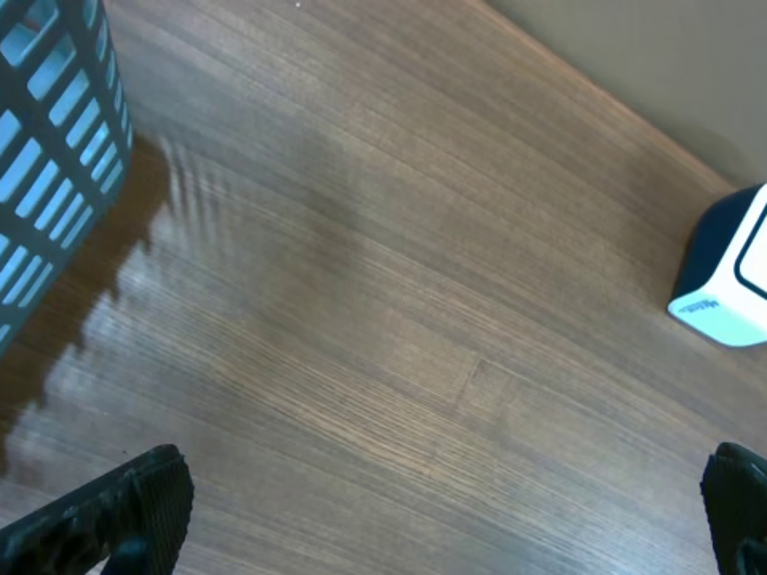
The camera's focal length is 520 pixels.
I'm aiming for the blue-grey slatted basket @ (35,130): left or right from here? Answer: Left
Teleop check — nudging the hand 34 centimeters forward, would it still be short of the blue-grey slatted basket @ (35,130)? Write 1 for yes and 0 for no. Answer: 0
Vertical misalignment, gripper frame, to the blue-grey slatted basket @ (35,130): how much and which way? Answer: Up: 4.0 centimeters
